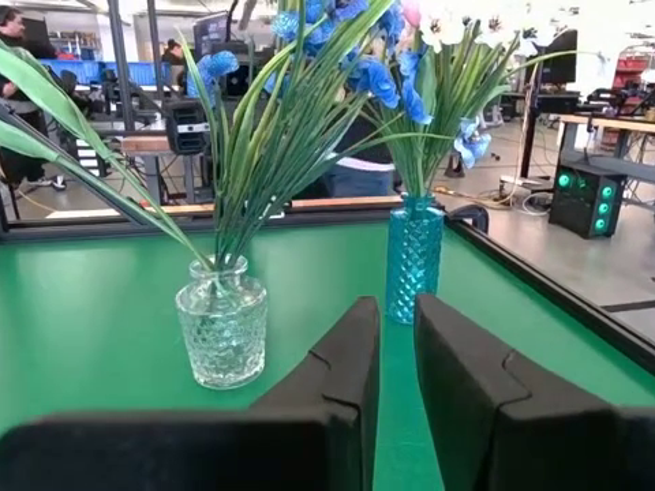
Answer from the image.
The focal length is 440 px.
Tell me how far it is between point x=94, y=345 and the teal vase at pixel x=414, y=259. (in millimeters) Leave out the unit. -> 312
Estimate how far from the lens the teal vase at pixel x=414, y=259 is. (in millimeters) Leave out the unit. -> 425
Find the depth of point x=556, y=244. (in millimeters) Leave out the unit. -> 3023
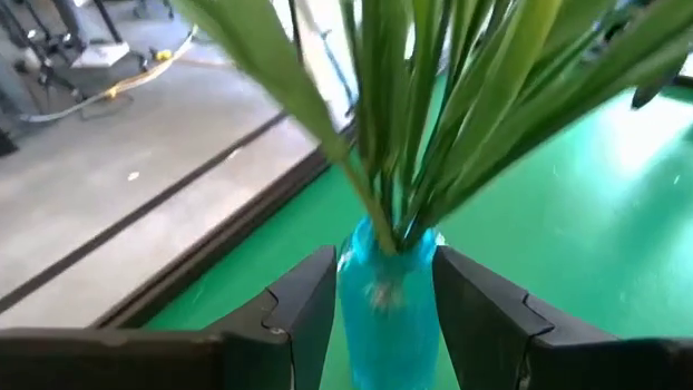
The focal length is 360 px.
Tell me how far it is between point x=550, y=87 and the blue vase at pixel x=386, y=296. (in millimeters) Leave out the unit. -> 83
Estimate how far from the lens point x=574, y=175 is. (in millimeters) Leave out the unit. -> 395
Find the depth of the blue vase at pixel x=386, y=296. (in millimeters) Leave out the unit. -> 128
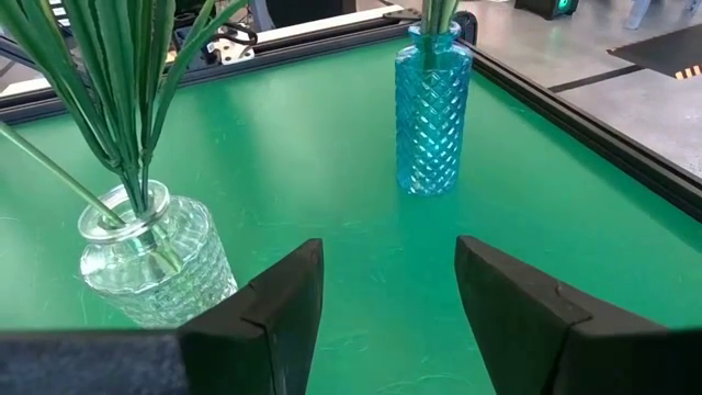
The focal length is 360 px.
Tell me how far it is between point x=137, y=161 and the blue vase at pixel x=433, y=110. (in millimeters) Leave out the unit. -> 189
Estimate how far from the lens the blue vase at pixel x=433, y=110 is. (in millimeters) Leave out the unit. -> 257
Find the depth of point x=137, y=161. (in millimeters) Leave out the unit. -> 160
